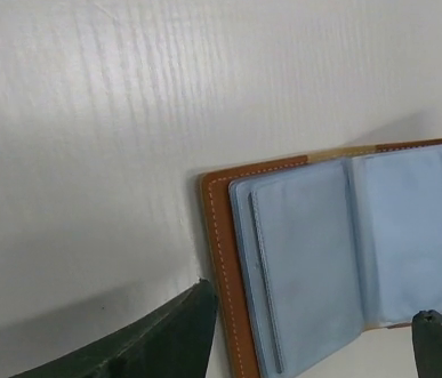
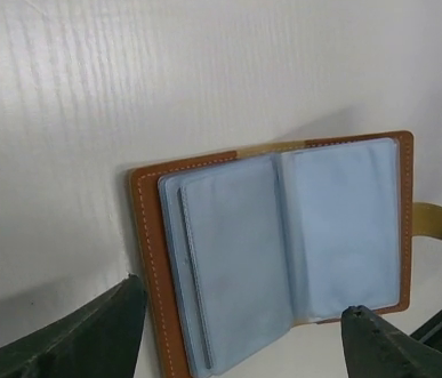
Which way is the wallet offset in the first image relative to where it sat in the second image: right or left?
right
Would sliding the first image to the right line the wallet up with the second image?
no
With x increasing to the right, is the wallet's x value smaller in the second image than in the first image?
yes
